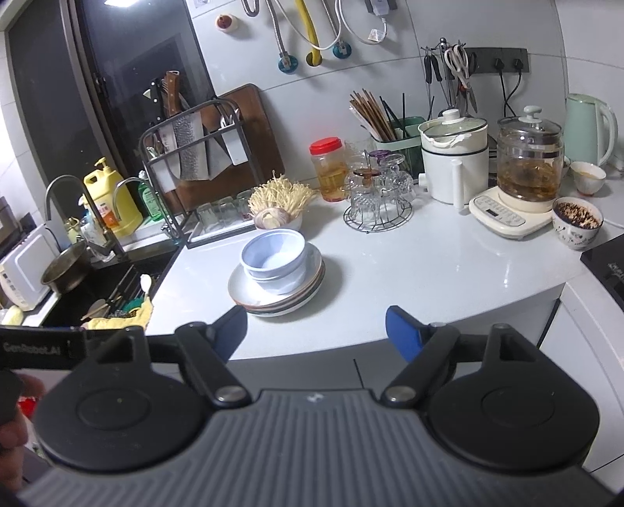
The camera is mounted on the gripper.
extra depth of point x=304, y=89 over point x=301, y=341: 309 millimetres
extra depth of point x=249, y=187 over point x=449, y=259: 320 millimetres
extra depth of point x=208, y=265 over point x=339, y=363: 274 millimetres
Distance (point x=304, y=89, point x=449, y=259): 593 millimetres
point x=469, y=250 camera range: 493 millimetres
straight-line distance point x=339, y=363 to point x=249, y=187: 565 millimetres
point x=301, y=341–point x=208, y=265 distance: 383 millimetres
